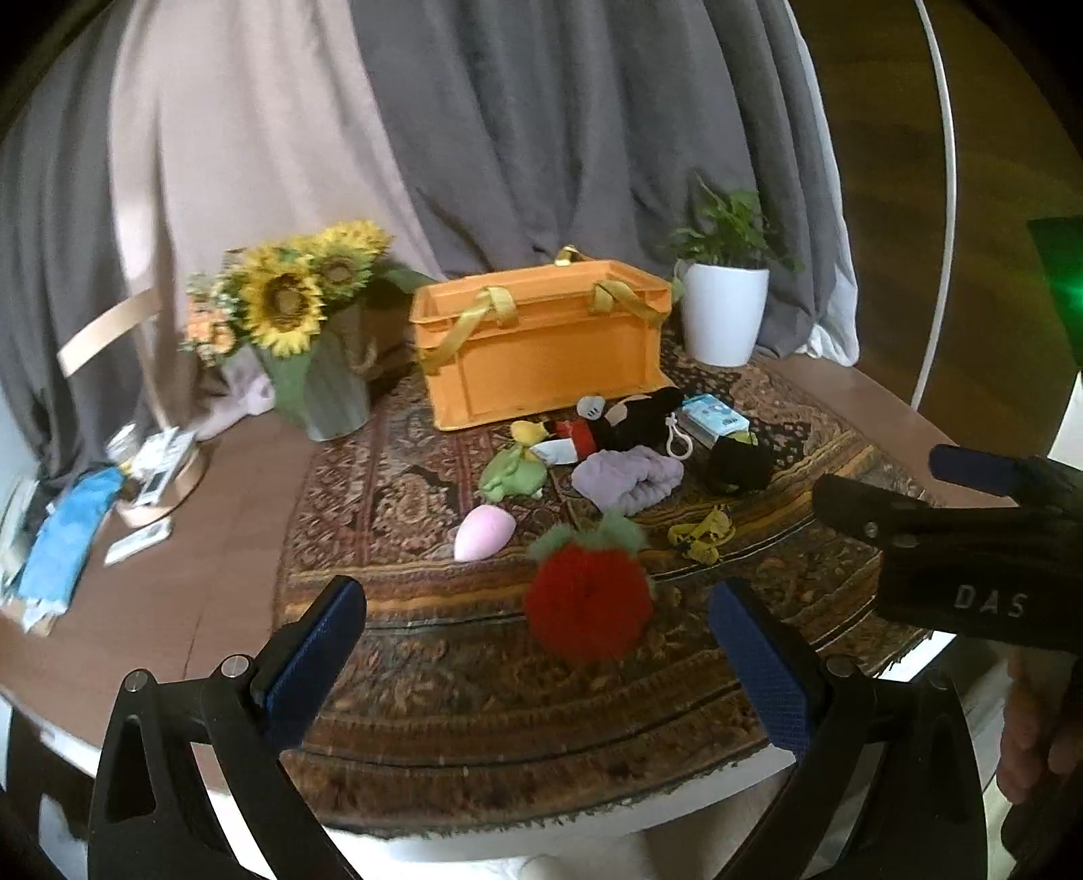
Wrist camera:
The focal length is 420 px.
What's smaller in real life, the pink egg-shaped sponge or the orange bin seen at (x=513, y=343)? pink egg-shaped sponge
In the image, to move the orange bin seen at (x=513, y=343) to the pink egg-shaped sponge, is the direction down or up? down
